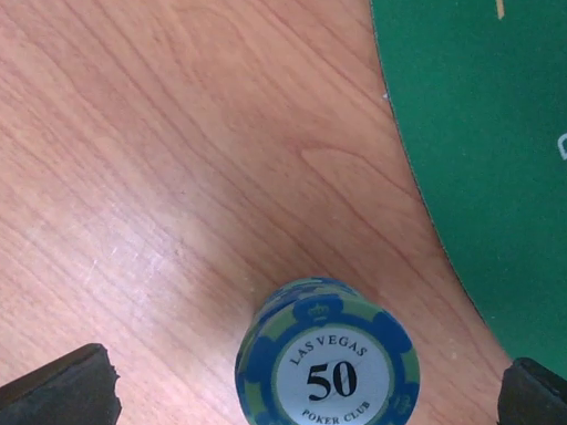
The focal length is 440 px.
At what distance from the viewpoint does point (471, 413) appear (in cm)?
13.3

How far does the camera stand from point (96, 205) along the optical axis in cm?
13.3

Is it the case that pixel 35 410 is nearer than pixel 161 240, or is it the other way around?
pixel 35 410

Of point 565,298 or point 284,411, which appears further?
point 565,298

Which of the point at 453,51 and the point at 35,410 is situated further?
the point at 453,51

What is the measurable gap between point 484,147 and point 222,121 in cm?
7.7

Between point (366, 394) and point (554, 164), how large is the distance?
8.7 centimetres

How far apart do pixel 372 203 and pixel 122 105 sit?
0.259 feet

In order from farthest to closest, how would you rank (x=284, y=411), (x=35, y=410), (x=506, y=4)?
(x=506, y=4) > (x=284, y=411) > (x=35, y=410)

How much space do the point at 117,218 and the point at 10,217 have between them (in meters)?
0.03

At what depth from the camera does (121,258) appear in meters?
0.13

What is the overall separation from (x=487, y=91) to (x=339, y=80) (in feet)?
0.14

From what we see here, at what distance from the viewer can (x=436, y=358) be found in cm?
13.2

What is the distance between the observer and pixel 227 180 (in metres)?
0.13

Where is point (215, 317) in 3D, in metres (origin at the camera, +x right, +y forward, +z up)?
(-0.021, 0.134, -0.032)

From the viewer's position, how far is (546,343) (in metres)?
0.13

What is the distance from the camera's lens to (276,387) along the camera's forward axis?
9.5 cm

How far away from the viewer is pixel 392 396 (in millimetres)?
95

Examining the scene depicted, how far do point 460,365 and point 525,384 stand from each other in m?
0.05

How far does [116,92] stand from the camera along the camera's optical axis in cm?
12.9

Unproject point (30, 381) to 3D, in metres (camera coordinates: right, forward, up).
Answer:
(-0.042, 0.073, -0.028)

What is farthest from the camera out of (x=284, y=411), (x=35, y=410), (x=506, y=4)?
(x=506, y=4)

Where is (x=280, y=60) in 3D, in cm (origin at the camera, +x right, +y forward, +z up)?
(-0.1, 12.6, 4.4)
